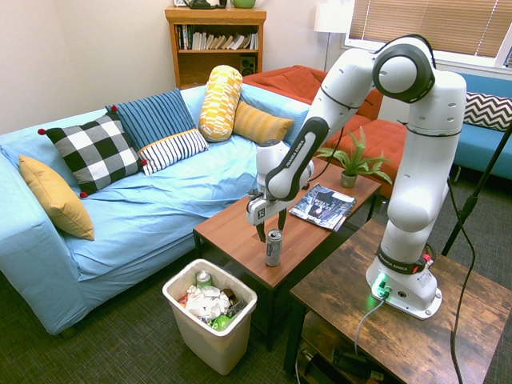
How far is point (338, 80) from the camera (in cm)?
72.0
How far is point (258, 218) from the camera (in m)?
1.01
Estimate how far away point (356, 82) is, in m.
0.70
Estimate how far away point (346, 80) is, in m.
0.71
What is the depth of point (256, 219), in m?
1.00
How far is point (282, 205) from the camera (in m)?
1.07
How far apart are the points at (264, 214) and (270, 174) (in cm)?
20.0
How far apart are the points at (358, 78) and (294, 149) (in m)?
0.21
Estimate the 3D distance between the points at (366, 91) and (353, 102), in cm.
3.5
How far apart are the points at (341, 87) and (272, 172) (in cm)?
27.3
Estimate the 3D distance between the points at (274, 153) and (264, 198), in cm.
16.0
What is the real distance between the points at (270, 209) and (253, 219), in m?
0.08
